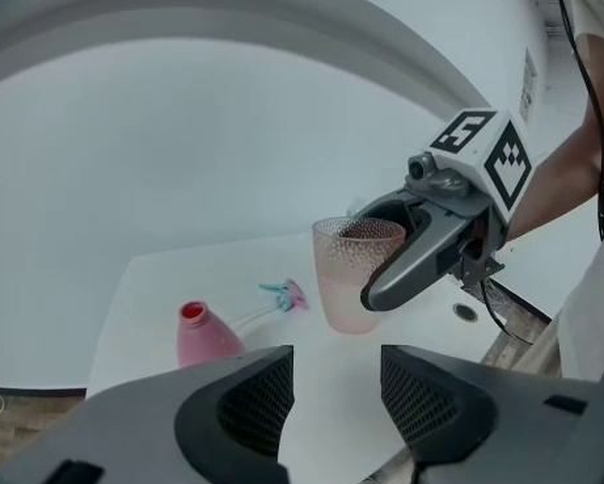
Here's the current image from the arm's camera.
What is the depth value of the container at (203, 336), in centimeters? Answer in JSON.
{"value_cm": 16.8}
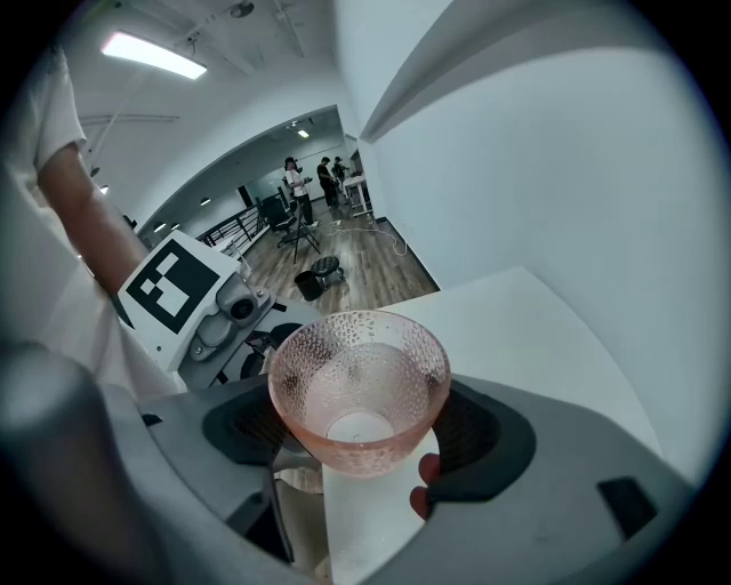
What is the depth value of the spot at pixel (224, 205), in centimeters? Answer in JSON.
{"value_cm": 408.4}
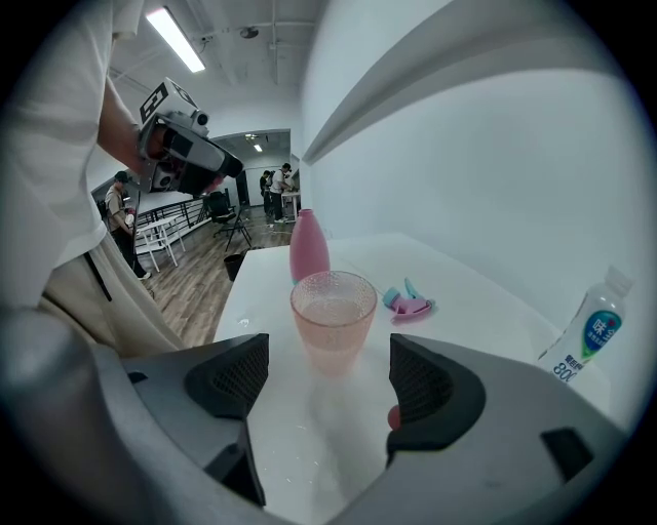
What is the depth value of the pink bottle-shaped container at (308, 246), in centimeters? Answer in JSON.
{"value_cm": 28.0}
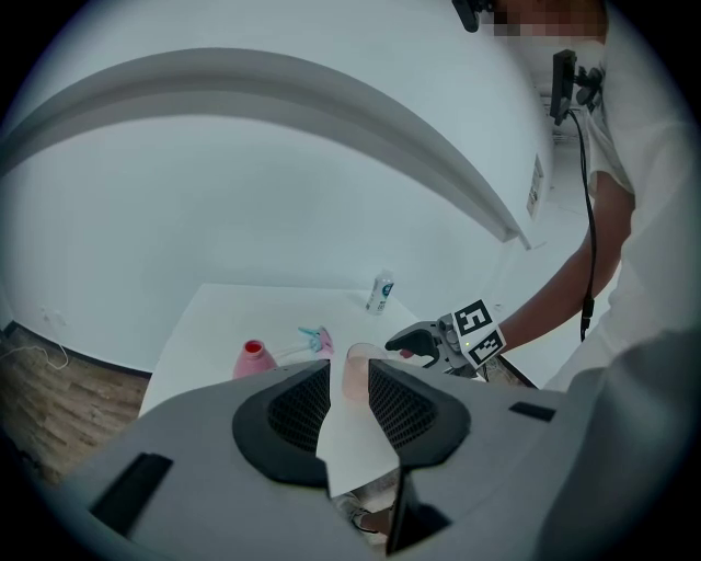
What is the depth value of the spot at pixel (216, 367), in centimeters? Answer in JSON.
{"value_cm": 26.4}
